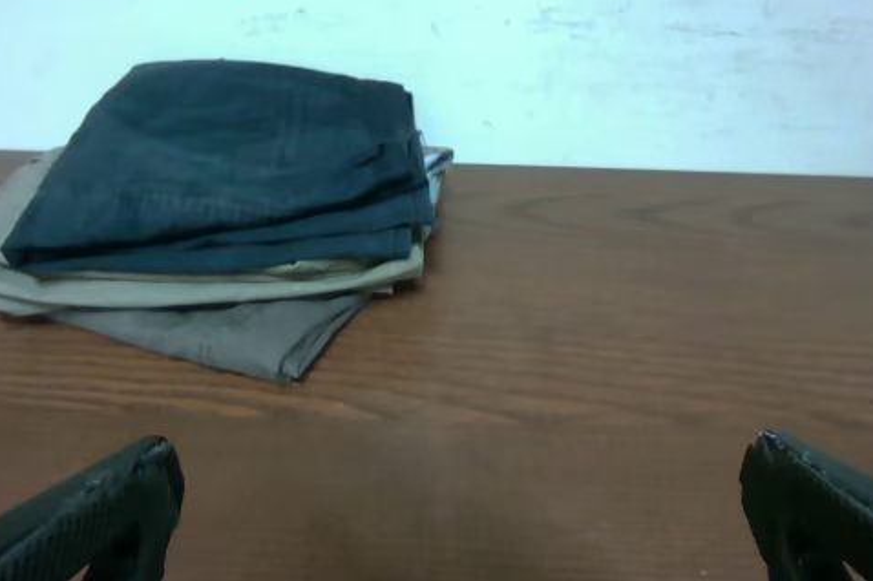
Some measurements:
How far is it, along the gripper's heading, from the fingertips to the pale grey garment near (x=260, y=338)?
a. 4.8 in
b. 8.3 in
b.

With respect to the gripper, is the pale grey garment near (x=260, y=338) located on the left or on the right?
a. left
b. right
a.

